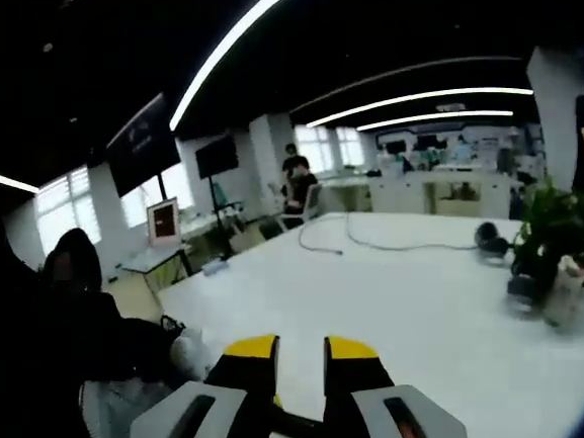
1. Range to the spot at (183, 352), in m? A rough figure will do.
0.15
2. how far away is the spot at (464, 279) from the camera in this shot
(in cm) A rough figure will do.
42
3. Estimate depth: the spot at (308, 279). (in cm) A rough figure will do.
65
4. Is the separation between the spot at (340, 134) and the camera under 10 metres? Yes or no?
yes
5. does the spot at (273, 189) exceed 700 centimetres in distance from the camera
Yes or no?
no
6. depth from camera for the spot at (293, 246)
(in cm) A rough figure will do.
97
